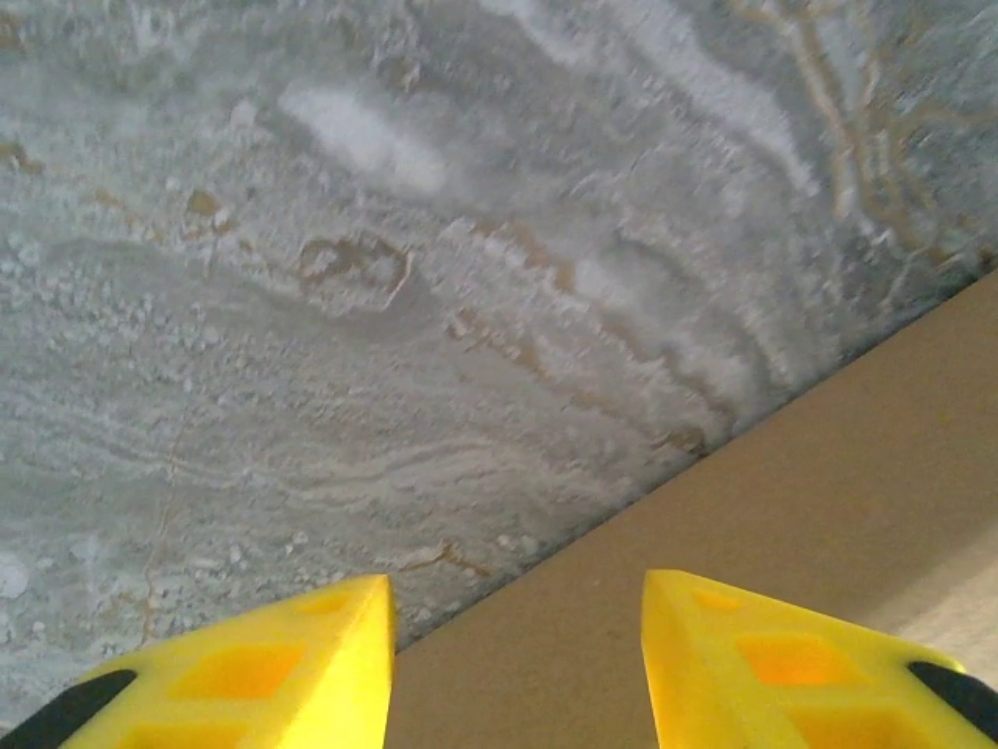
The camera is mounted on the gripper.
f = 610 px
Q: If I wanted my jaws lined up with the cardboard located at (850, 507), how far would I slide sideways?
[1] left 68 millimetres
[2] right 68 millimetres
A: 2
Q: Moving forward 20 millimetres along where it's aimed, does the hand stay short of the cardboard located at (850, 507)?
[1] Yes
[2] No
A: 1
